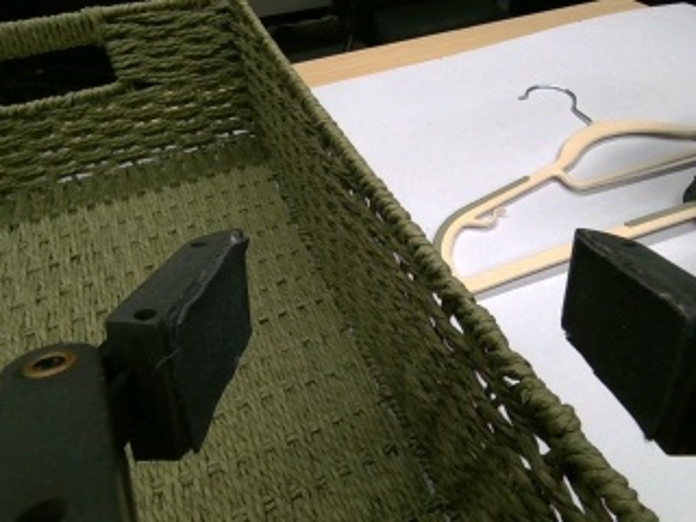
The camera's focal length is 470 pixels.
(1) Who's closer to the camera, point x=440, y=353 or point x=505, y=231? Use a full sentence.
Solution: Checking point x=440, y=353 against point x=505, y=231, the one with less depth is point x=440, y=353.
(2) Is point x=322, y=185 nearer the camera than point x=288, y=303, or is it the reverse? Use a full sentence.
Solution: From the camera's viewpoint, the closer of point x=322, y=185 and point x=288, y=303 is point x=322, y=185.
(3) I want to know how far point x=199, y=88 is from the camera. Use cm. Use a full sentence.
Solution: The image puts point x=199, y=88 at a depth of 35.8 cm.
(4) How far into the scene is point x=133, y=233, counting from the camera (cm)? Use a full sentence.
Solution: The camera is separated from point x=133, y=233 by 32.8 cm.
(5) Please tell me the depth of point x=634, y=227 as seen from the camera. Use cm. Use a full sentence.
Solution: From where the picture was taken, point x=634, y=227 is about 32.0 cm away.
(6) Please determine how far apart point x=133, y=233 and point x=288, y=303 are. Use cm. Use a full sentence.
Solution: Point x=133, y=233 and point x=288, y=303 are 12.7 cm apart.
